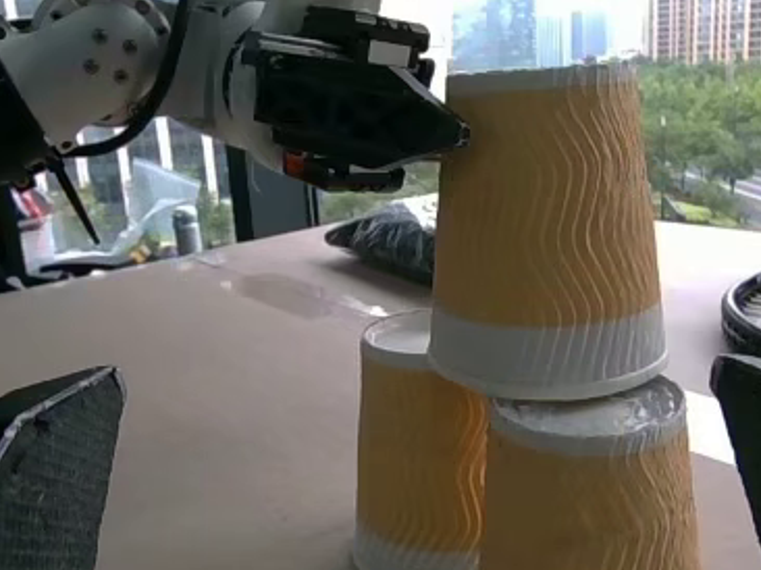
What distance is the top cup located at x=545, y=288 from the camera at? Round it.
21 centimeters
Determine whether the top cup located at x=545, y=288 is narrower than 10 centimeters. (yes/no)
yes
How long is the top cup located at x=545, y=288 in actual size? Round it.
8 centimeters
